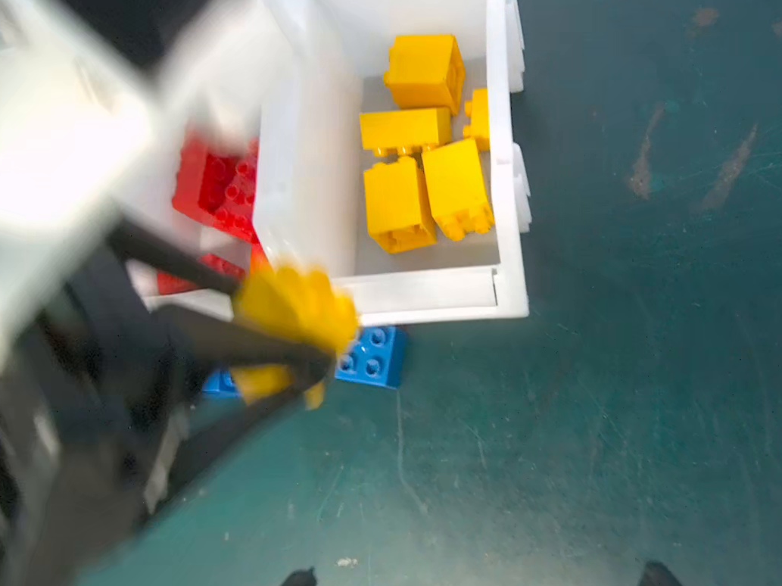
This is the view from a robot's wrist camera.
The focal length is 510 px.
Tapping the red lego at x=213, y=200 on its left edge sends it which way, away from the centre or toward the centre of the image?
toward the centre
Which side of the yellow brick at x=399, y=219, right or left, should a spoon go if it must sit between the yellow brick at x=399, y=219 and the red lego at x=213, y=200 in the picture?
left
